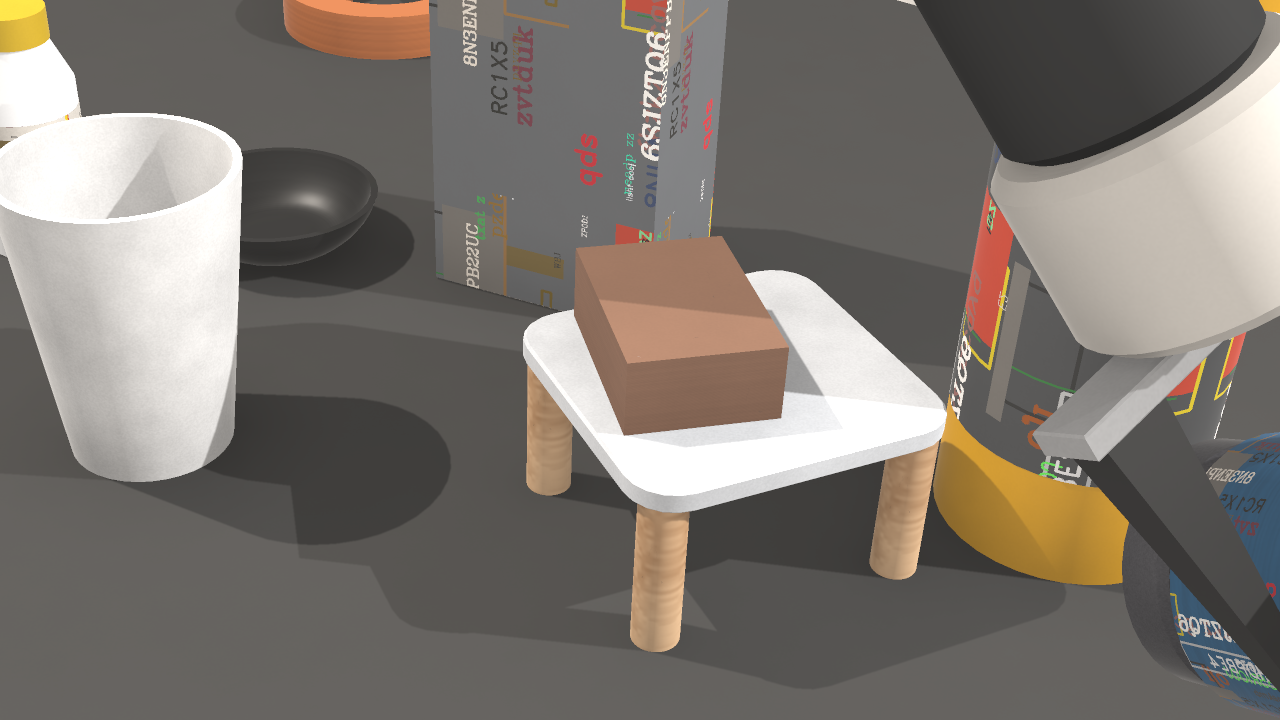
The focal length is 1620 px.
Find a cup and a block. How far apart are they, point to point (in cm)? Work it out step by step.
Cup: pixel (130, 283), depth ≈ 50.5 cm
Block: pixel (678, 335), depth ≈ 48.6 cm
Offset in the image plane ≈ 17.1 cm
Depth offset = 50.5 − 48.6 = 1.9 cm
Total distance = √(offset in the image plane² + depth offset²) = √(17.1² + 1.9²) = 17.2 cm
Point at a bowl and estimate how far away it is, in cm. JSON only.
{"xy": [300, 204], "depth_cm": 72.0}
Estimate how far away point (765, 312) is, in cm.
49.9
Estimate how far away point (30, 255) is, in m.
0.502
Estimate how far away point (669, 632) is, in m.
0.495
